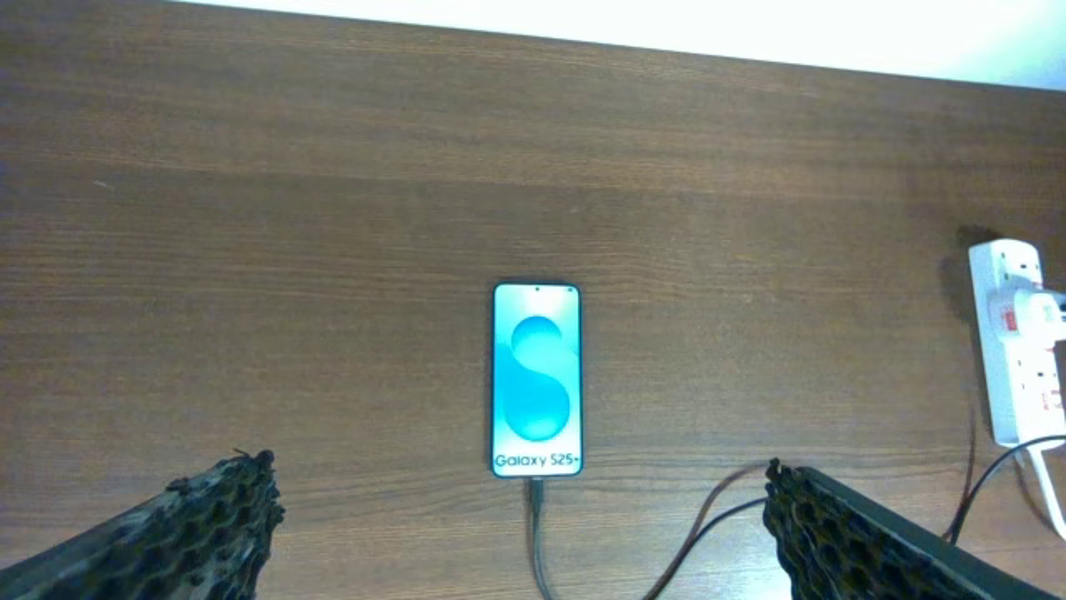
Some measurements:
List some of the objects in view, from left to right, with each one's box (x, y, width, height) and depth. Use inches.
- smartphone: [491, 282, 92, 195], 17.6 in
- black charging cable: [526, 478, 240, 122], 17.3 in
- white power plug: [969, 240, 97, 298], 19.7 in

